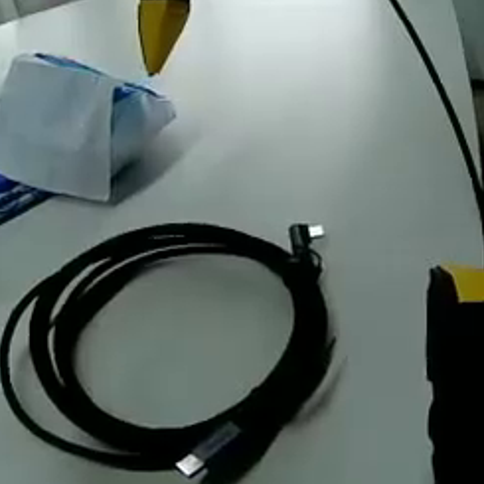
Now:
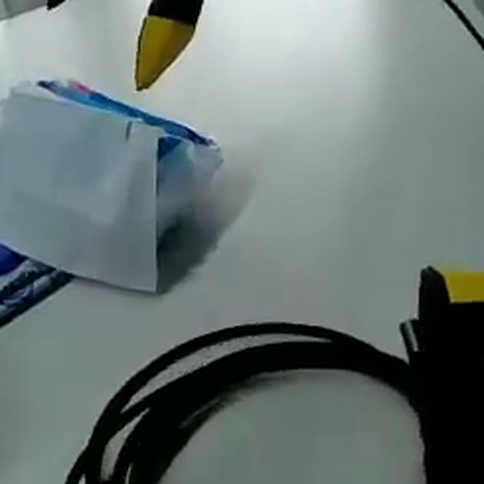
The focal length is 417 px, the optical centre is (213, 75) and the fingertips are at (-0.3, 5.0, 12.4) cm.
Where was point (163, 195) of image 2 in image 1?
[118, 132]
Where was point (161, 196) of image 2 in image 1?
[115, 131]
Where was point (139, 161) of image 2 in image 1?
[100, 103]
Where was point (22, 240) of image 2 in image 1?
[15, 169]
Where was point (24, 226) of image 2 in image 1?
[16, 159]
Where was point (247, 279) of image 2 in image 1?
[180, 196]
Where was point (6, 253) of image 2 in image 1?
[2, 180]
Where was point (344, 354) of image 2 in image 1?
[235, 239]
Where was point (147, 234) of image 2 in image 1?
[103, 158]
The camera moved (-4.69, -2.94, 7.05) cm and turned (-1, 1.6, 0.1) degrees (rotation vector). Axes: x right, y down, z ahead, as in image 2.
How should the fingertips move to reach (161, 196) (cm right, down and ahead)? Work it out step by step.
In image 1: (115, 131)
Lens distortion: small
Corrected for the turn = (115, 131) rotated by (1, -1.6, -0.1) degrees = (103, 124)
Parallax in y = 124 − 196 = -72 px
Pixels from centre = 124 − 75 = 49 px
Depth = (focal length × move down − pixels from centre × move ahead) / parallax = (417 × (-2.94) − 49 × 7.05) / (-72) = (-1225.98 − 345.45) / (-72) = -1571.43 / (-72) = 21.8 cm
Right of the camera ≈ -2.9 cm
Down from the camera ≈ 6.6 cm
From the fingertips = (right, down, depth) − fingertips = (-2.9, 6.6, 21.8) − (-0.3, 5.0, 12.4) = (-2.6, 1.6, 9.4) cm
If I closed now, would that point be between the fingertips? no
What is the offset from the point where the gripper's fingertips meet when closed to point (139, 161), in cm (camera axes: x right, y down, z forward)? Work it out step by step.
In image 1: (100, 103)
Lens distortion: small
Corrected for the turn = (100, 103) rotated by (1, -1.6, -0.1) degrees = (88, 96)
Parallax in y = 96 − 161 = -65 px
Pixels from centre = 96 − 75 = 21 px
Depth = (focal length × move down − pixels from centre × move ahead) / parallax = (417 × (-2.94) − 21 × 7.05) / (-65) = (-1225.98 − 148.05) / (-65) = -1374.03 / (-65) = 21.1 cm
Right of the camera = (x − centre x) × depth / focal length = (139 − 213) × 21.1 / 417 = -3.7 cm
Down from the camera = (y − centre y) × depth / focal length = (161 − 75) × 21.1 / 417 = 4.4 cm
From the fingertips = (right, down, depth) − fingertips = (-3.7, 4.4, 21.1) − (-0.3, 5.0, 12.4) = (-3.4, -0.6, 8.7) cm
If I closed now, would that point be between the fingertips? no
